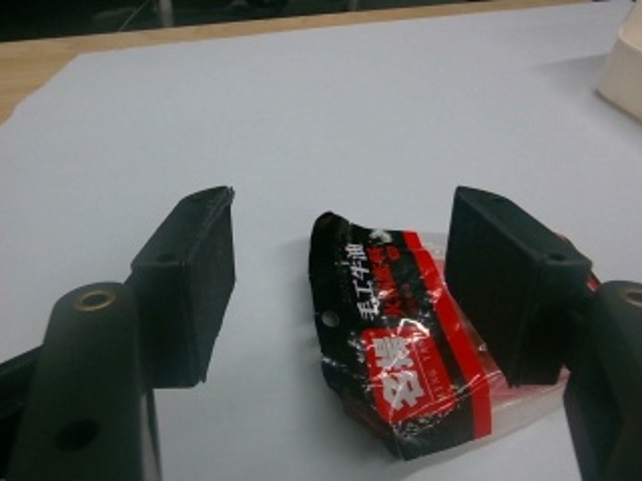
Straight-line distance, pixel column 113, row 243 to the packet located at column 402, row 339: 15.2 cm.
Comparing pixel column 638, row 257 with the packet located at column 402, row 339, the object at greater depth is pixel column 638, row 257.
From the look of it, pixel column 326, row 279 is 20.7 cm from the camera.
From the viewpoint of this photo, pixel column 251, row 457 is 16.2 cm away.
For pixel column 39, row 95 versus pixel column 259, row 221, the deeper object is pixel column 39, row 95.
The range from the camera to pixel column 199, row 101 is 32.0 cm.
